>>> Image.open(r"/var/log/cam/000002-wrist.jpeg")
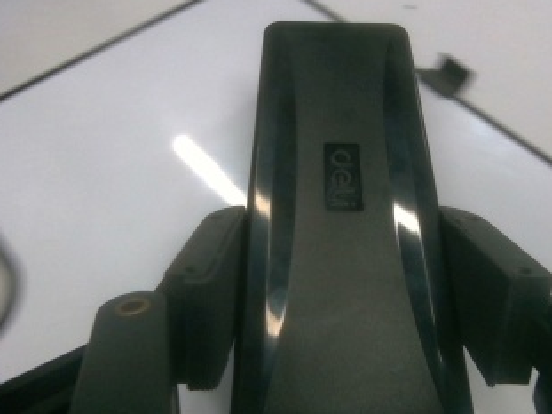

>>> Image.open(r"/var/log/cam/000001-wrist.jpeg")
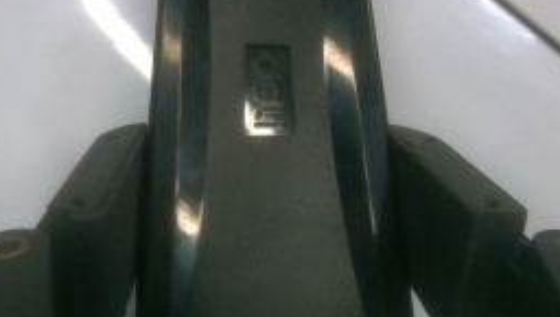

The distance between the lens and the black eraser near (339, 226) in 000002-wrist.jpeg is 8 cm.
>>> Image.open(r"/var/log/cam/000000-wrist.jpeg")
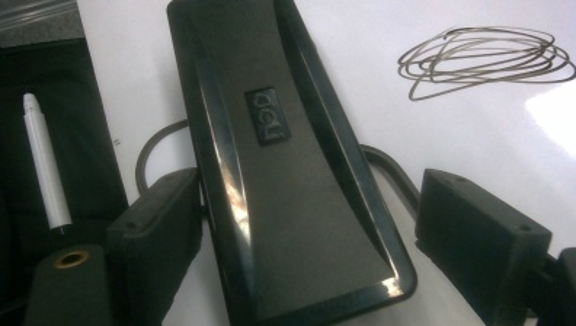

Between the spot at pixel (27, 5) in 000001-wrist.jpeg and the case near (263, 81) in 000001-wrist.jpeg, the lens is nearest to the case near (263, 81) in 000001-wrist.jpeg.
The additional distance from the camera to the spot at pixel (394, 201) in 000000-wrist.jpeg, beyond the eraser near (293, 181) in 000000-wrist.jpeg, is 3 cm.
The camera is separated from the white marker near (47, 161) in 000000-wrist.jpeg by 16 cm.
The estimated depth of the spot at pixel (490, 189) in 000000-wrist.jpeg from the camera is 13 cm.
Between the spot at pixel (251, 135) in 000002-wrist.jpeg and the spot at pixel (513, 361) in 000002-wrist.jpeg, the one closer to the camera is the spot at pixel (513, 361) in 000002-wrist.jpeg.
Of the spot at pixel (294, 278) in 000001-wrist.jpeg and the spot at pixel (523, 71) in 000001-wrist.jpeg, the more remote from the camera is the spot at pixel (523, 71) in 000001-wrist.jpeg.
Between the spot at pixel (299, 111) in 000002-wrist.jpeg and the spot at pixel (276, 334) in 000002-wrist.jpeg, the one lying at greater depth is the spot at pixel (299, 111) in 000002-wrist.jpeg.
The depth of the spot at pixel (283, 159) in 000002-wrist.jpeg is 9 cm.
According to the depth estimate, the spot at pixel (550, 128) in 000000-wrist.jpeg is 14 cm from the camera.
